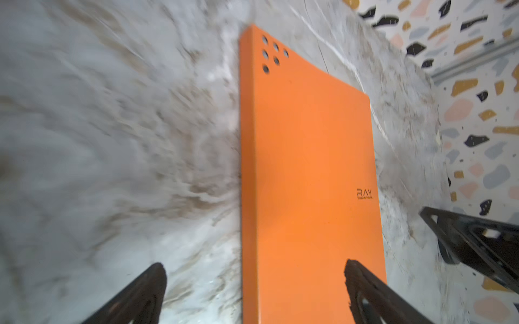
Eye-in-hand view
The forward distance from the fingertips along the gripper's axis to the cover at [308, 182] is 0.098 m.
Relative to the end effector, the cover at [308, 182] falls on the right.
